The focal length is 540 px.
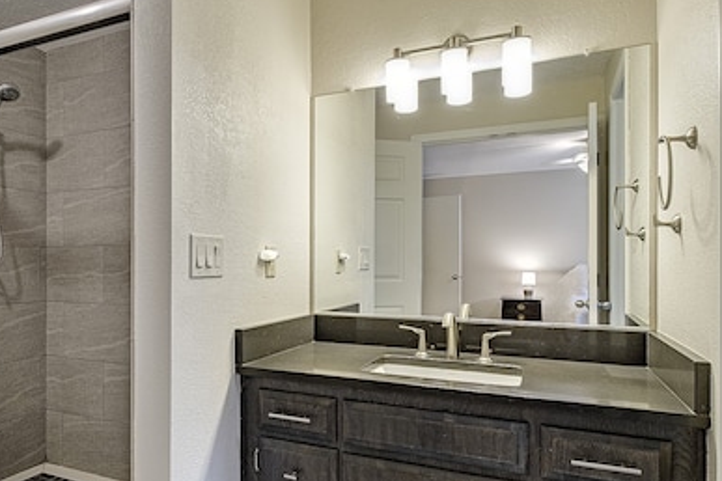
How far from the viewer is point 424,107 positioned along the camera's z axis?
2.26 m

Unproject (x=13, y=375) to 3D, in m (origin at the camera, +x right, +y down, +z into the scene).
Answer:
(-1.78, 0.70, 2.50)

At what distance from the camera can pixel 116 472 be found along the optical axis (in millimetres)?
2550

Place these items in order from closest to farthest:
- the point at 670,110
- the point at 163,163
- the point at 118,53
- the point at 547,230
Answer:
the point at 163,163
the point at 670,110
the point at 547,230
the point at 118,53

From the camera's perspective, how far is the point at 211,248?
62.8 inches

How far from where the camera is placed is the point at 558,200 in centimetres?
214

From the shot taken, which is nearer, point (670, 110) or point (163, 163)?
point (163, 163)

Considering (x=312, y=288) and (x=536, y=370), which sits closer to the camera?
(x=536, y=370)

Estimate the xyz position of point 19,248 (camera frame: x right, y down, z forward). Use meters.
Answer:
(-1.76, 0.04, 2.54)

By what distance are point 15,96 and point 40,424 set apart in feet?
5.64

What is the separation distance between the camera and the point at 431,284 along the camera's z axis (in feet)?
7.35

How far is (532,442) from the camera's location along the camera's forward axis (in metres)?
1.48

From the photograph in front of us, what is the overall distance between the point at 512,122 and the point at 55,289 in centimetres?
237

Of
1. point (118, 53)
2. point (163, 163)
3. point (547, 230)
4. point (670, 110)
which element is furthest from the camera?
point (118, 53)

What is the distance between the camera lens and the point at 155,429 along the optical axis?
4.64 feet

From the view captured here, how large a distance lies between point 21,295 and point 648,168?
9.20 feet

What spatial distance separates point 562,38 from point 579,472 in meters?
1.47

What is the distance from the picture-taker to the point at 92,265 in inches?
104

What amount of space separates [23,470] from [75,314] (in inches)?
33.8

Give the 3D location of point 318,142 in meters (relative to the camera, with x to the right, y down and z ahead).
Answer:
(-0.20, -0.42, 2.35)

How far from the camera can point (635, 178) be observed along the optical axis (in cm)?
201

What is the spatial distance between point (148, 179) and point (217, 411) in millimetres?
750
